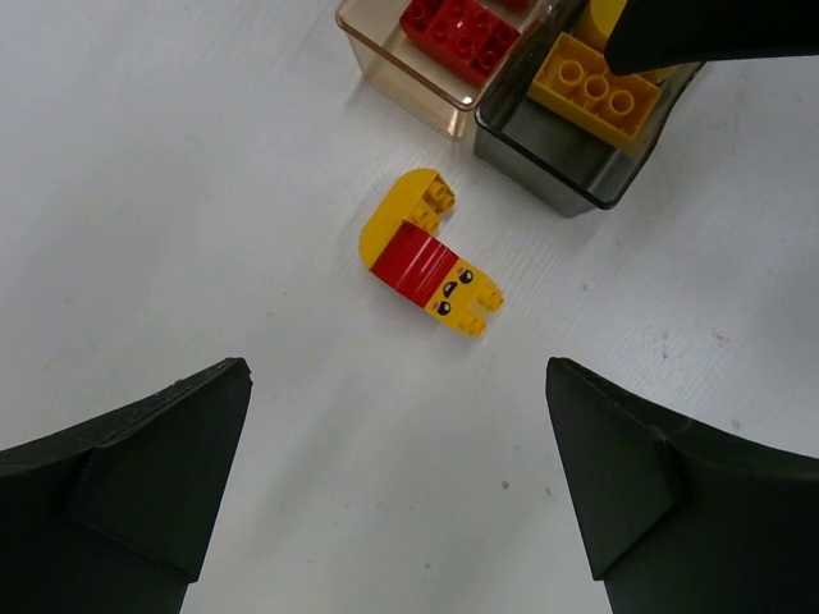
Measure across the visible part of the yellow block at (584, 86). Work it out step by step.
True span ≈ 6.2 cm
Edge pixels: (544, 63), (643, 121)
Span in pixels = √((643 − 544)² + (121 − 63)²) = 115 px
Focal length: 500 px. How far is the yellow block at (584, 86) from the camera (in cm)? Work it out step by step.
Distance from the camera = focal length × true span / span in pixels = 500 × 6.2 / 115 = 27.0 cm
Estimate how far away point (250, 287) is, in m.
0.30
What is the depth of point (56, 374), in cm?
31.1
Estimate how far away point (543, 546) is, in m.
0.31
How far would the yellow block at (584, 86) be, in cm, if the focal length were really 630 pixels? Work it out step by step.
Distance from the camera = focal length × true span / span in pixels = 630 × 6.2 / 115 = 34.0 cm
